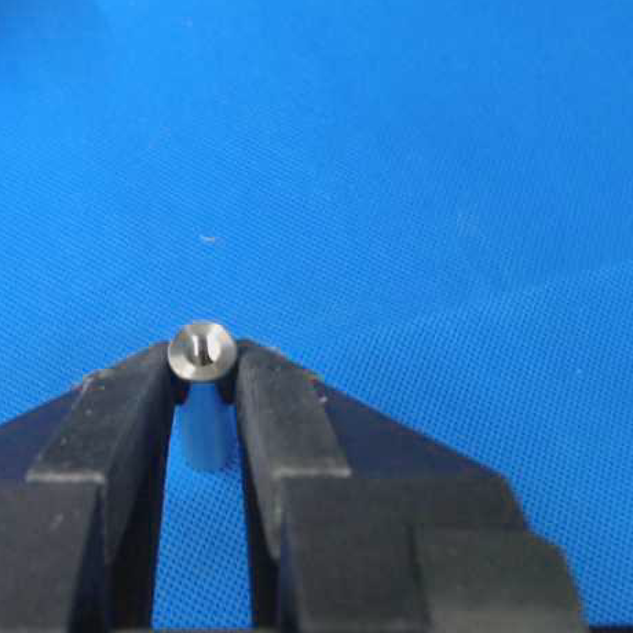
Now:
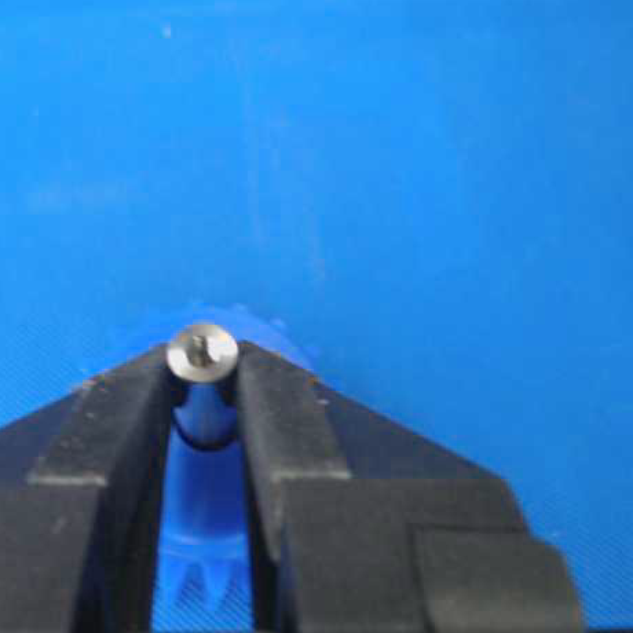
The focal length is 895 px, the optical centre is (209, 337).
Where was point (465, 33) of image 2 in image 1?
out of view
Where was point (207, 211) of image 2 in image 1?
out of view
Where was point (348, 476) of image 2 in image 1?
on the gripper
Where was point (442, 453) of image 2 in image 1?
on the gripper
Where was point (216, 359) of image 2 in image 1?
moved
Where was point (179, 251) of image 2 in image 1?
out of view
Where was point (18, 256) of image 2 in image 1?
out of view
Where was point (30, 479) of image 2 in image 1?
on the gripper
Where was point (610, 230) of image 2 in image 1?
out of view
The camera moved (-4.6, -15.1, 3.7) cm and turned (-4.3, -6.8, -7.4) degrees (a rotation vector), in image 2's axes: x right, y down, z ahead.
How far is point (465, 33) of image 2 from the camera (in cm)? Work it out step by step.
Match in image 1: out of view, so can't triangulate
Depth by eye ~ 26.9 cm
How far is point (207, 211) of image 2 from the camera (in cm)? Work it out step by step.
Match in image 1: out of view, so can't triangulate
Depth by eye ~ 24.1 cm
